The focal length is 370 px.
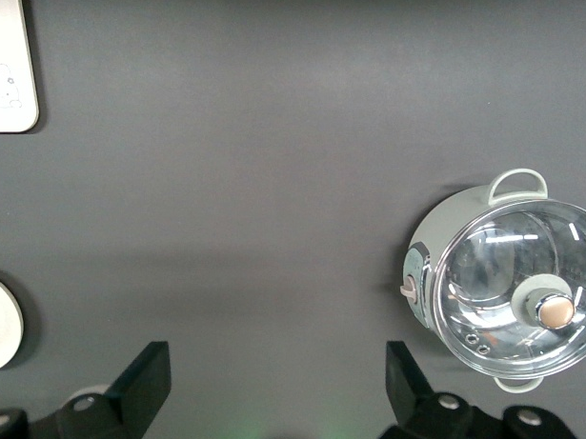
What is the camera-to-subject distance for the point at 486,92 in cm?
53.0

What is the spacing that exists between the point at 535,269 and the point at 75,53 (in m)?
0.721

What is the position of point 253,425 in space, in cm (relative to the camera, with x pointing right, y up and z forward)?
(-7.1, -37.2, 65.7)

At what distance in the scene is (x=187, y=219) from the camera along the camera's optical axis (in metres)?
0.582

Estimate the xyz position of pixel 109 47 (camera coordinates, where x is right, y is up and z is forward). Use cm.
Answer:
(-26.6, 25.0, 53.4)

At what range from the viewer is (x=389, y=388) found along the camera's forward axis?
14.4 cm

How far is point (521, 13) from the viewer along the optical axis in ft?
1.665

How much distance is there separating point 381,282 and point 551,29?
43.3 centimetres

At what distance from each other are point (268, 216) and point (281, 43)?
0.253 m

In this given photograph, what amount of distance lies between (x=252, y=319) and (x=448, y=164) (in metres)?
0.396

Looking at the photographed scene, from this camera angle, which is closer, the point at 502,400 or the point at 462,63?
the point at 462,63

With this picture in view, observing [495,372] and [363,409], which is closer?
[495,372]

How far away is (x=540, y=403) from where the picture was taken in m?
0.632

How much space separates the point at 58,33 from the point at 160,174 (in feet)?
0.797

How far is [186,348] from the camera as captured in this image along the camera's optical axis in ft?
2.064

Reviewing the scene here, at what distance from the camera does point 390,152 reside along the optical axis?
1.810 feet

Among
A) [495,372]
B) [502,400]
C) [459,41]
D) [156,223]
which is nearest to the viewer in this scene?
[495,372]

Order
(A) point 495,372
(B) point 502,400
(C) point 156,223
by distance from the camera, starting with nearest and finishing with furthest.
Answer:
(A) point 495,372, (C) point 156,223, (B) point 502,400

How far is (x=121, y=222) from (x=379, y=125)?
1.405ft

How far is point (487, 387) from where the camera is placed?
0.629 m

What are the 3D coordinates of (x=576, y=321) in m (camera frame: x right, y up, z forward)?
(0.369, -0.132, 0.470)

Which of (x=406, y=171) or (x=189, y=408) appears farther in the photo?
(x=189, y=408)

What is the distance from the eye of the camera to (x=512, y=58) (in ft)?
1.704
